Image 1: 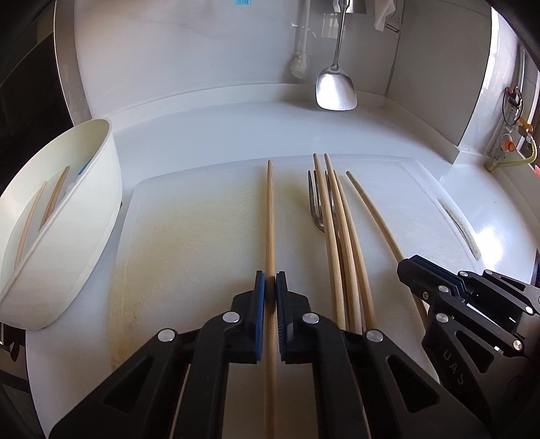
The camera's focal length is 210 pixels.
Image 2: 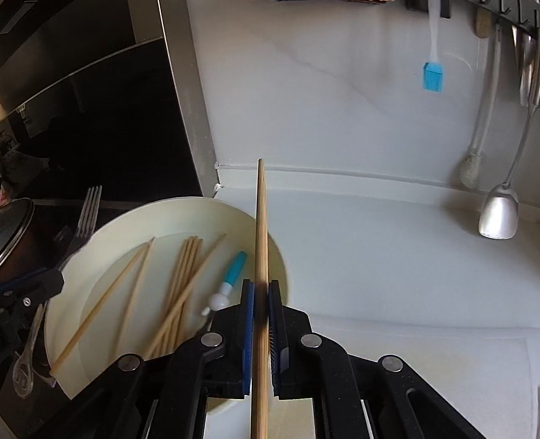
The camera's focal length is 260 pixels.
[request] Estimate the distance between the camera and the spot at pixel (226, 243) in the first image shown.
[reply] That's 0.152 metres.
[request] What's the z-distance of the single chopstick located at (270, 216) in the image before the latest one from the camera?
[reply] 0.164 metres from the camera.
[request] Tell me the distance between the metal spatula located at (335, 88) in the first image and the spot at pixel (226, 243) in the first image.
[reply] Best guess: 0.375 metres.
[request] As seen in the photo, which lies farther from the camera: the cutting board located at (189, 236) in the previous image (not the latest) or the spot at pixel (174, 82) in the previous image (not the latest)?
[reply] It would be the spot at pixel (174, 82) in the previous image (not the latest).
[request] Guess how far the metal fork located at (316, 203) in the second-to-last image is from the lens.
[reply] I'd estimate 0.175 metres.
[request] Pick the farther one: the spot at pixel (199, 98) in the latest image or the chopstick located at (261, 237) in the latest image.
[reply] The spot at pixel (199, 98) in the latest image lies farther out.
